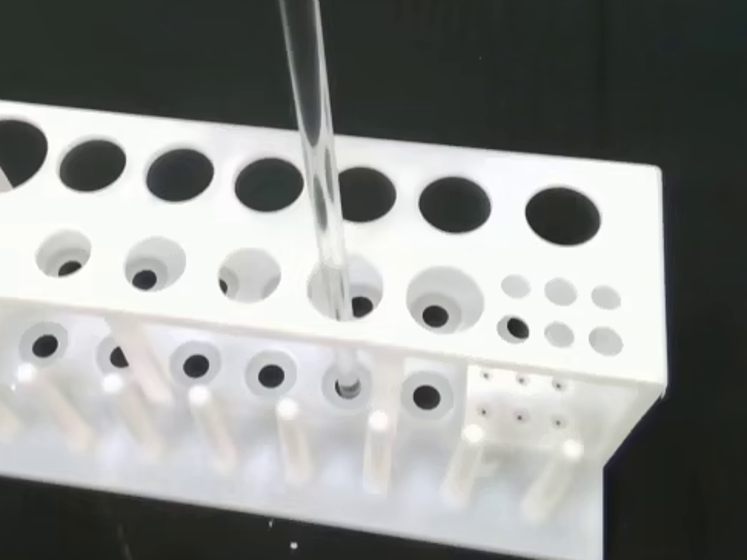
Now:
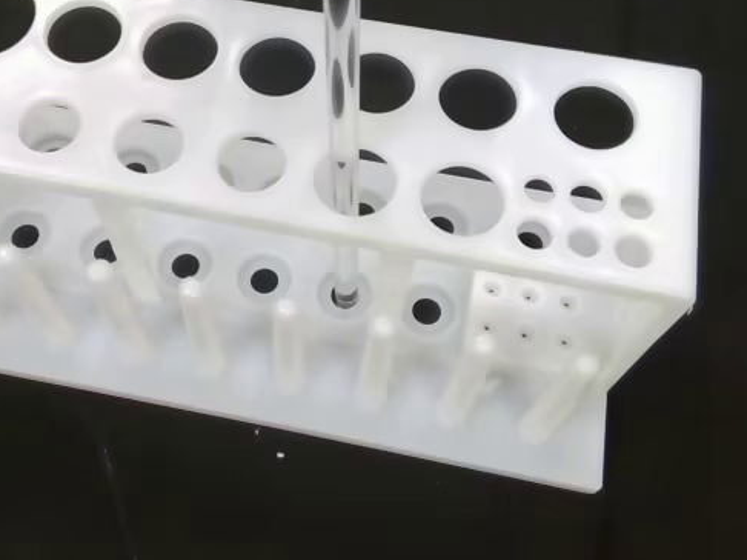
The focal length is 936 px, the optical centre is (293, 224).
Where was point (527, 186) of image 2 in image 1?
[504, 284]
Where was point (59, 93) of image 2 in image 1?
[71, 220]
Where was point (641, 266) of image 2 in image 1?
[614, 355]
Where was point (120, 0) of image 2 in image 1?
[124, 133]
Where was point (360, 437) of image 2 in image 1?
[369, 524]
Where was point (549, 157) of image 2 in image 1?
[522, 255]
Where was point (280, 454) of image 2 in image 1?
[294, 545]
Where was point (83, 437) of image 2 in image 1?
[107, 538]
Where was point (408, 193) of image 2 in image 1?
[395, 295]
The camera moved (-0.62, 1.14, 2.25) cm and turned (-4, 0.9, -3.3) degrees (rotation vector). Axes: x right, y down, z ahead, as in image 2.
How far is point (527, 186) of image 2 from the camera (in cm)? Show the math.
Match in image 1: (504, 284)
Lens distortion: small
Without the rotation = (504, 284) rotated by (4, -0.9, 3.3) degrees = (486, 230)
Parallax in y = 230 - 186 = 44 px
Pixels from centre = 230 - 224 = 6 px
Depth = (focal length * move down - pixels from centre * move ahead) / parallax = (936 * 1.14 - 6 * 2.25) / 44 = (1067.04 - 13.5) / 44 = 1053.54 / 44 = 23.9 cm
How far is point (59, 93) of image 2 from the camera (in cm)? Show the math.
Match in image 1: (71, 220)
Lens distortion: small
Without the rotation = (71, 220) rotated by (4, -0.9, 3.3) degrees = (57, 141)
Parallax in y = 141 - 93 = 48 px
Pixels from centre = 141 - 224 = -83 px
Depth = (focal length * move down - pixels from centre * move ahead) / parallax = (936 * 1.14 - (-83) * 2.25) / 48 = (1067.04 - (-186.75)) / 48 = 1253.79 / 48 = 26.1 cm
